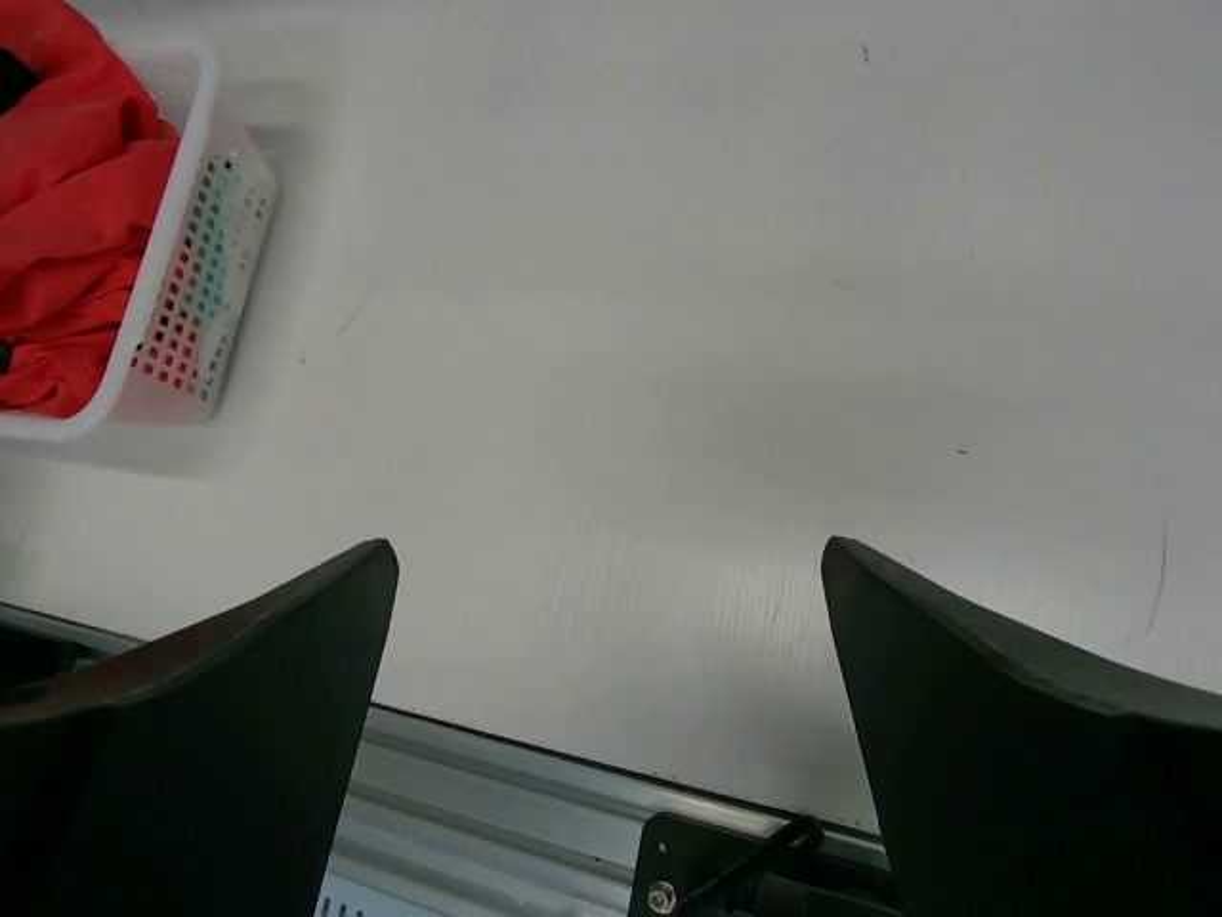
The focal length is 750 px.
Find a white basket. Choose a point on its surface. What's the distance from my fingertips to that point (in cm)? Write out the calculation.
Where the fingertips would meet: at (606, 556), depth ≈ 14.9 cm
White basket: at (193, 281), depth ≈ 46.9 cm
Forward = object depth - fingertip depth = 46.9 - 14.9 = 32.0 cm
Right of the fingertips ≈ -26.5 cm
Down from the fingertips ≈ -13.6 cm
Total distance = √(forward² + right² + down²) = √(32.0² + (-26.5)² + (-13.6)²) = 43.7 cm
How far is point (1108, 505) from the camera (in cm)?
33.8
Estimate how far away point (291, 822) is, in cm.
10.3
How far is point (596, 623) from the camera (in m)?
0.40
